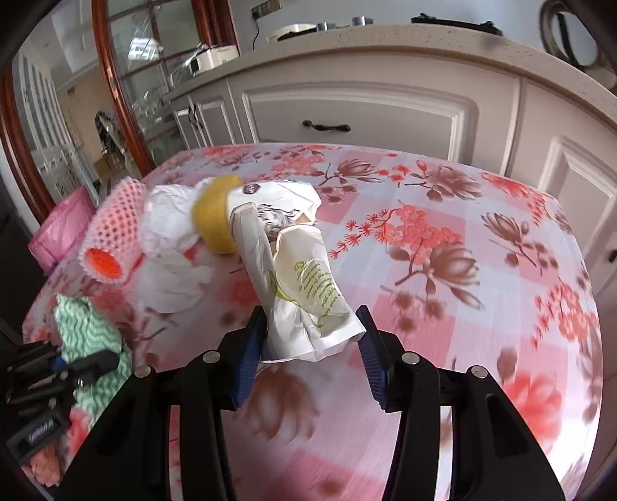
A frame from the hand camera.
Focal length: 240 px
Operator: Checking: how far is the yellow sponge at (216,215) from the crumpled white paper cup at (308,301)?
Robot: ~10.9 cm
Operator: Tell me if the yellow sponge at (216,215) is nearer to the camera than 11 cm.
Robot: No
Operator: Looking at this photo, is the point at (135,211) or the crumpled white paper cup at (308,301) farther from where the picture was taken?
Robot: The point at (135,211)
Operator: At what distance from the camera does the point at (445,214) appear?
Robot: ~20.1 cm
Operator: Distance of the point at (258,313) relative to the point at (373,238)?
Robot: ~12.0 cm
